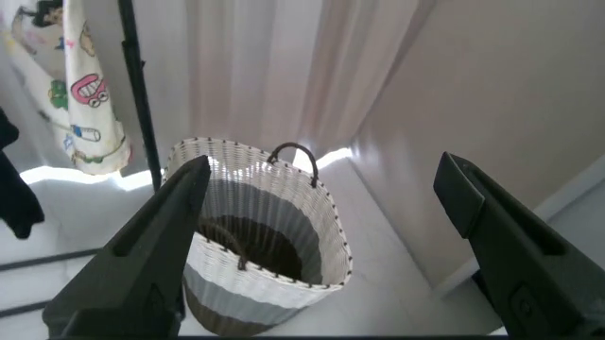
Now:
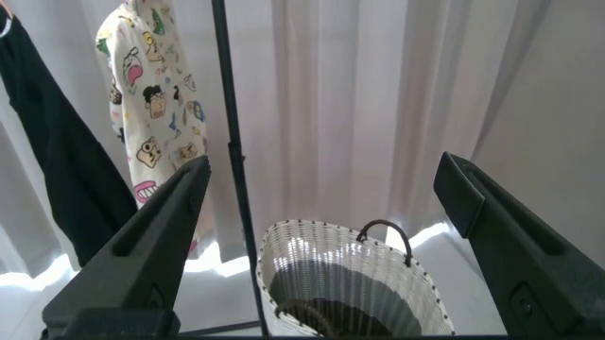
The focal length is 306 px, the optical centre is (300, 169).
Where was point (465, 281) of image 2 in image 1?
[358, 199]
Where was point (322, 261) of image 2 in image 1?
[232, 180]
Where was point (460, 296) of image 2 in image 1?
[353, 211]
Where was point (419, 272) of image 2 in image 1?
[322, 192]
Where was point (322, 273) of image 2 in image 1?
[231, 192]
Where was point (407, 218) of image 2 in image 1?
[316, 141]
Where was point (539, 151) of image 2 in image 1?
[436, 89]
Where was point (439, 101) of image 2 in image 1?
[359, 27]
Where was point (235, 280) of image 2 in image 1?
[137, 194]
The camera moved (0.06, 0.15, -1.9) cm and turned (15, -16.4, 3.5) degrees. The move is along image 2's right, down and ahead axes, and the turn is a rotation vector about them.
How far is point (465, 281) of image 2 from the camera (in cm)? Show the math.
Match in image 1: (358, 199)
Lens distortion: small
Corrected for the turn = (358, 199) rotated by (-15, 16.4, -3.5) degrees = (470, 285)
Parallax in x = 470 − 465 = 5 px, too small to triangulate
Depth ≈ 121.4 cm
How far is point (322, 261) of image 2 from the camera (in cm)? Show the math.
Match in image 1: (232, 180)
Lens distortion: small
Corrected for the turn = (232, 180) rotated by (-15, 16.4, -3.5) degrees = (323, 264)
Parallax in y = 264 − 261 = 3 px, too small to triangulate
Depth ≈ 90.9 cm
